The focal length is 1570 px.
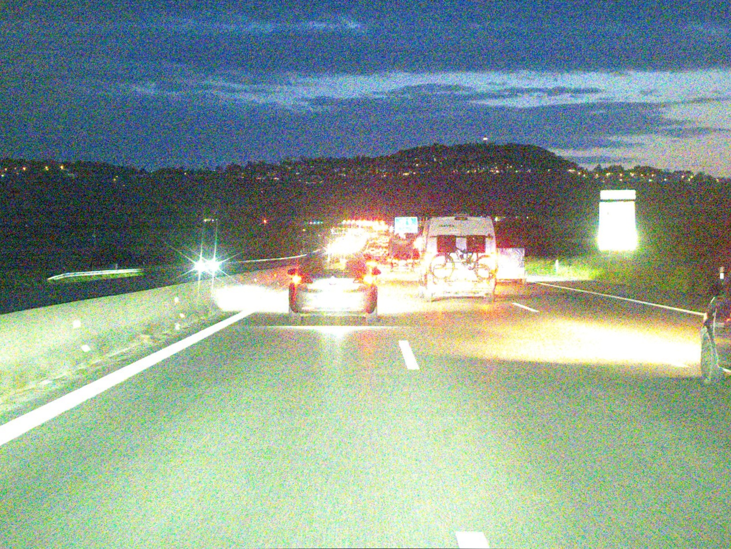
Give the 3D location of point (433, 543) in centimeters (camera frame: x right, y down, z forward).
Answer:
(36, 140, 824)

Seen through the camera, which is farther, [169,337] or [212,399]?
[169,337]

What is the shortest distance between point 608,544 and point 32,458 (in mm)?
5018

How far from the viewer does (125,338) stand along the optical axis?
2267cm

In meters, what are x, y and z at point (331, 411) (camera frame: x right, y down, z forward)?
(-0.32, 1.30, 15.04)

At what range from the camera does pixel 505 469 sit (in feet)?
36.4

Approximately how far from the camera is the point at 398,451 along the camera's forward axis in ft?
39.5

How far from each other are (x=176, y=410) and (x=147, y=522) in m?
6.39

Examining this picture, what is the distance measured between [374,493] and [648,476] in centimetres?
207

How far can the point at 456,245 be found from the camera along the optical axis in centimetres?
4304

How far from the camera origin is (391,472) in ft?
36.0

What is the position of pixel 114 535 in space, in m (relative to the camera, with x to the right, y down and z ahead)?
(-1.37, 1.41, 8.59)

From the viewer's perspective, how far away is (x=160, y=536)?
27.8ft

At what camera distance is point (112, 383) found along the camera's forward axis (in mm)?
17884

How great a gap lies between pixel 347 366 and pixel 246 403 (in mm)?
5241

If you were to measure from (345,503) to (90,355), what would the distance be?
10807 mm

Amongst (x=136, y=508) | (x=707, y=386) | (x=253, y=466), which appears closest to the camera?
(x=136, y=508)

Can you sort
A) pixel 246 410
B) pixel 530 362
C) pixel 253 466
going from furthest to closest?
1. pixel 530 362
2. pixel 246 410
3. pixel 253 466

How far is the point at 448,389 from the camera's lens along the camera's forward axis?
17.5m

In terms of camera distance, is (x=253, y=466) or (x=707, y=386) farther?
(x=707, y=386)

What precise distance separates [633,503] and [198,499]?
269 cm

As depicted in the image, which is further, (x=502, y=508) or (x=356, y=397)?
(x=356, y=397)

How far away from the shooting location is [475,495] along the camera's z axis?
988 centimetres
